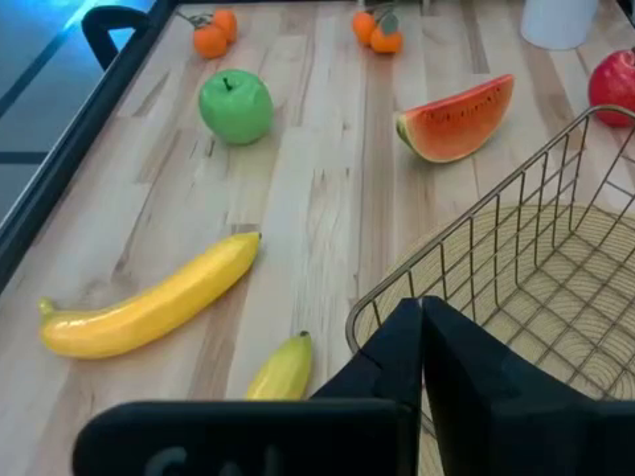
Identify whether the banana located at (85, 335) is left or right of the gripper in the image. Tell me briefly. left
To point my fingers straight at the banana located at (85, 335), up or down in my image? Tell me briefly. Down, in the image.
Please state the horizontal and vertical adjustment that aligns the gripper's axis with the green apple. Answer in a sentence. Move 16.4 cm left and 4.3 cm up.
